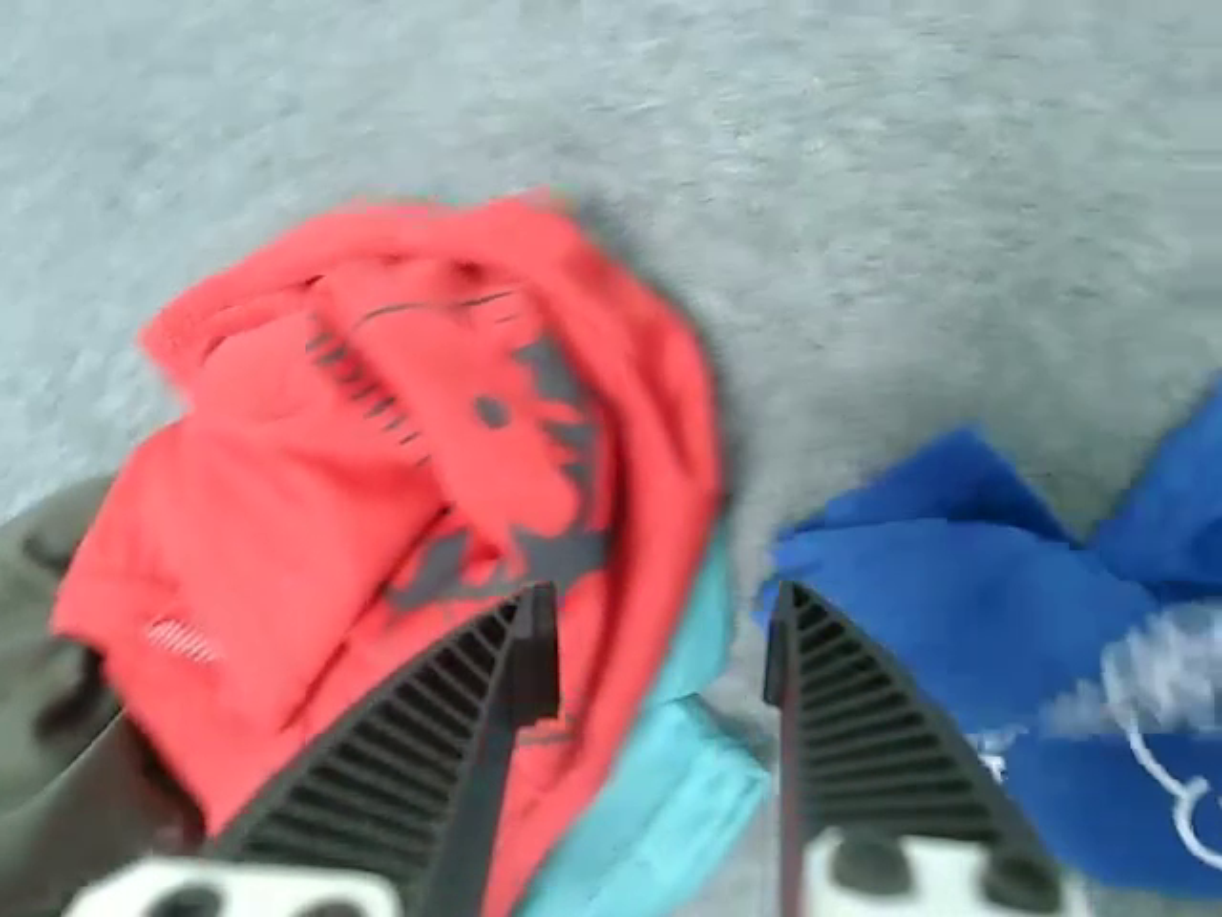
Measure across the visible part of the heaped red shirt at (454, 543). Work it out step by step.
True size: about 17.8 cm
Opposite edges: (144, 444), (679, 615)
Size in pixels = sqrt((679 - 144)^2 + (615 - 444)^2) = 562 px
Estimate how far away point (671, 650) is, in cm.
25.7
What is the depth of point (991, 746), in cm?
24.8
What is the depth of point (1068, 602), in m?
0.248
